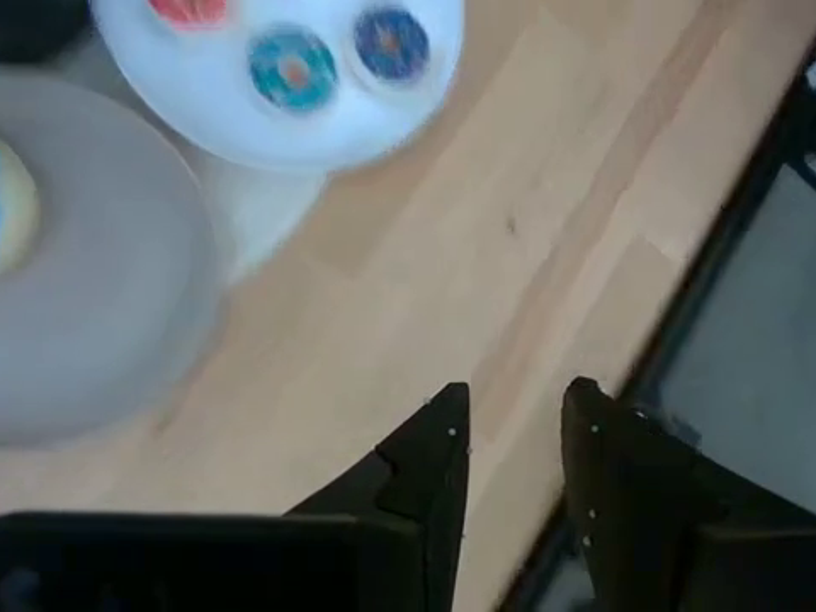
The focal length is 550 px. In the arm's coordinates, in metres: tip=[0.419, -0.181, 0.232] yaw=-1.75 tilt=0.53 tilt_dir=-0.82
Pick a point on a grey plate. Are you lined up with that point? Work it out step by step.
Grey plate: at (45, 351)
Where the gripper would land: (339, 369)
Offset right in the image ≈ -0.153 m
Offset up in the image ≈ 0.011 m
Image right, in the arm's axes = (cos(yaw), sin(yaw)) = (cos(-1.75), sin(-1.75)) = (-0.178, -0.984)
Image up, in the arm's axes = (-sin(yaw), cos(yaw)) = (0.984, -0.178)
Move = offset right × image right + offset up × image up = -0.153 × (-0.178, -0.984) + 0.011 × (0.984, -0.178) = (0.038, 0.149) m
Goal = tip + move = (0.419, -0.181) + (0.038, 0.149) = (0.457, -0.032) m
Distance to move = √(0.038² + 0.149²) = 0.154 m
Lined up (within 0.02 m)? 0.154 ≥ 0.02, so no
